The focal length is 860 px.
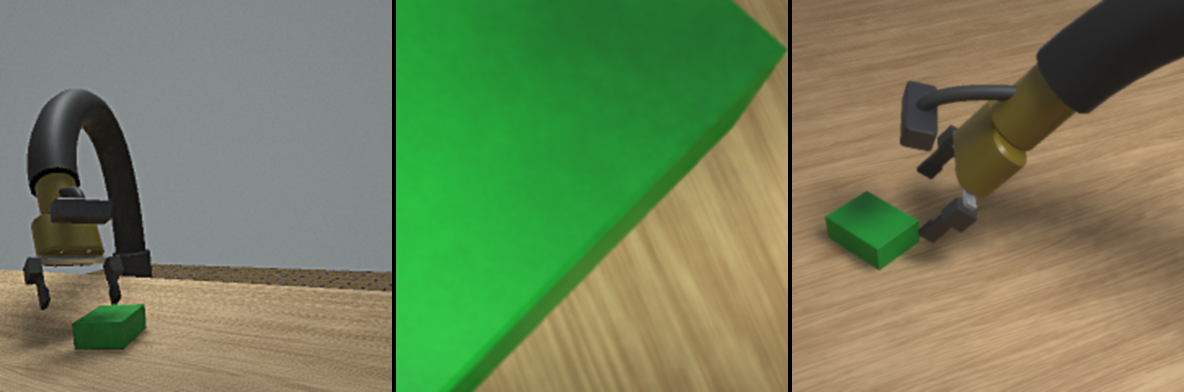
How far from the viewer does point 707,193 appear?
0.139 m

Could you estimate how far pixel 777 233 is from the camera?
139 mm

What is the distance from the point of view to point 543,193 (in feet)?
0.346

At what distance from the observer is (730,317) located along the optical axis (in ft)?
0.437
